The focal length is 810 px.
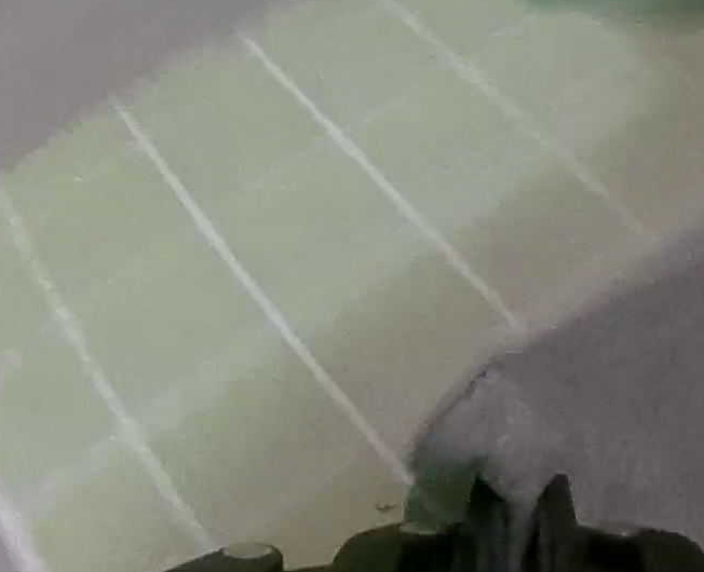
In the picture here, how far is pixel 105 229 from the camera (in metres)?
0.220

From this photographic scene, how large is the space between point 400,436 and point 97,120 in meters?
0.138

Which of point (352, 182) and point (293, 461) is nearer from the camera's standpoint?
point (293, 461)

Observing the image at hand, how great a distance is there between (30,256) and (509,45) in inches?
6.23

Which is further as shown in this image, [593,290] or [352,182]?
[352,182]

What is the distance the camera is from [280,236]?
0.214 m

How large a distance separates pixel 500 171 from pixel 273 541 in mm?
116

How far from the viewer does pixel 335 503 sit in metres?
0.177

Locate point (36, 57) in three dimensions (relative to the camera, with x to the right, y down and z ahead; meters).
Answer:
(-0.113, -0.078, 0.259)

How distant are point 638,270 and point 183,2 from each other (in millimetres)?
177

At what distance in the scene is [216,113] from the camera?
238 millimetres

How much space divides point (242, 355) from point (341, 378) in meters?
0.026

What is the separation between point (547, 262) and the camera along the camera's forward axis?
0.204 meters

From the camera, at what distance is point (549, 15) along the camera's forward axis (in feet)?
0.823

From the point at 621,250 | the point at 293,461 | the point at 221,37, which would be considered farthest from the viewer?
the point at 221,37

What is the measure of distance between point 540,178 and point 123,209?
0.385ft

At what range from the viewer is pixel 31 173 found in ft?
0.766

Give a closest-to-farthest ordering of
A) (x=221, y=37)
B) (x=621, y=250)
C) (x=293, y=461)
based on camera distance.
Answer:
(x=293, y=461) < (x=621, y=250) < (x=221, y=37)

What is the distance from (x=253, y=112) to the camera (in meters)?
0.237

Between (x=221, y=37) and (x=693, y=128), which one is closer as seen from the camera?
(x=693, y=128)

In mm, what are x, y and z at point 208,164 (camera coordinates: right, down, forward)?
(-42, -34, 228)

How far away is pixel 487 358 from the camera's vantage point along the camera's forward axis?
0.627 ft

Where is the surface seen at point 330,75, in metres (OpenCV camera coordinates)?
(-0.008, -0.064, 0.242)
